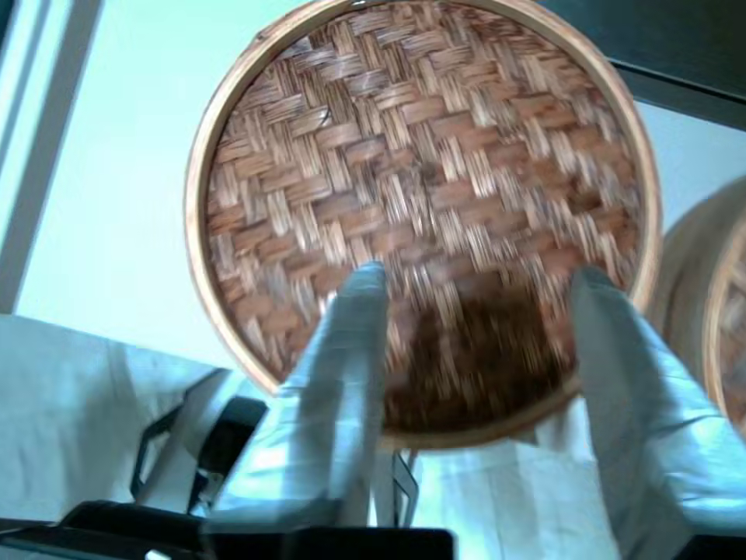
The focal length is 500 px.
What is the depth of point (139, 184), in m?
0.36
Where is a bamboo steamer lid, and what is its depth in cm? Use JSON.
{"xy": [419, 178], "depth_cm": 29.9}
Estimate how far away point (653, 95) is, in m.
0.38
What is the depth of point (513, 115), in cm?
29.4
